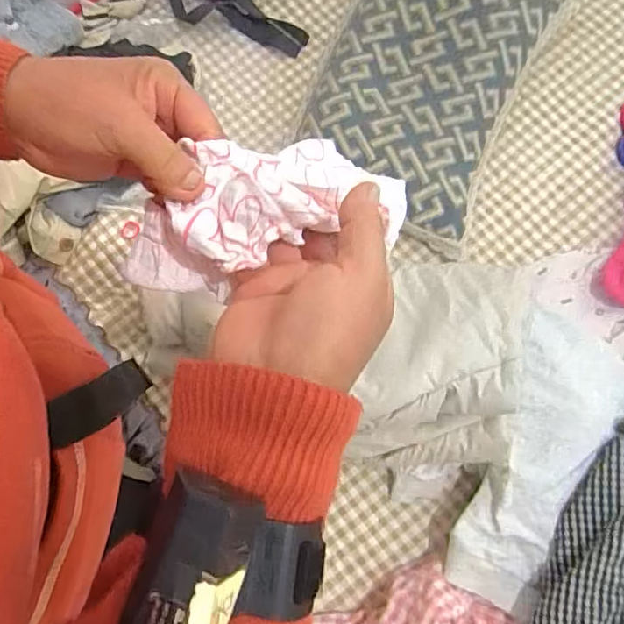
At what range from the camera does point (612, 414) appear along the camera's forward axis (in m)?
0.667

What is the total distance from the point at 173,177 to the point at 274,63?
26.92 inches

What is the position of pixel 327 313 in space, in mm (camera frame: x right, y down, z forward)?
(5, 0, 225)

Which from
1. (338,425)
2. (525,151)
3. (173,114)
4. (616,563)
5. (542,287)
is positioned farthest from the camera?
(525,151)

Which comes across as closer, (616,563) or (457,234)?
(616,563)

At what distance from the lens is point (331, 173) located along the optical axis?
28.3 cm

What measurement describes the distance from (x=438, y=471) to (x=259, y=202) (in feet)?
1.709

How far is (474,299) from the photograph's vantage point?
651 millimetres

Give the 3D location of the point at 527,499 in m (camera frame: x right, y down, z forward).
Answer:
(0.236, 0.210, 0.644)

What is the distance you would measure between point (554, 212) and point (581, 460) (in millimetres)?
373

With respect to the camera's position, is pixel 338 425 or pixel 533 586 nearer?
pixel 338 425

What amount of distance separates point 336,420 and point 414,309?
1.519 ft

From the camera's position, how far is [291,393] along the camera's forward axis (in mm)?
210

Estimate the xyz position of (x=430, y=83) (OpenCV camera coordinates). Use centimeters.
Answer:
(16.7, -33.4, 80.9)

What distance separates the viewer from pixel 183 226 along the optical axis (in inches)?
10.33

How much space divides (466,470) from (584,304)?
10.69 inches

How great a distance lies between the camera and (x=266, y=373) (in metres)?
0.213

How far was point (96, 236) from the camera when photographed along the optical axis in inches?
28.96

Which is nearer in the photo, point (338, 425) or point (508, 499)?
point (338, 425)

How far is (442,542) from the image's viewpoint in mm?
696

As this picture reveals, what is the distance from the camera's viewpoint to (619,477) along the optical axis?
2.077ft

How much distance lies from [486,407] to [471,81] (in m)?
0.490

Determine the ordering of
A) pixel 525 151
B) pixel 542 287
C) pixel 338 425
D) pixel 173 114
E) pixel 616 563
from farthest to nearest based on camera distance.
pixel 525 151
pixel 542 287
pixel 616 563
pixel 173 114
pixel 338 425
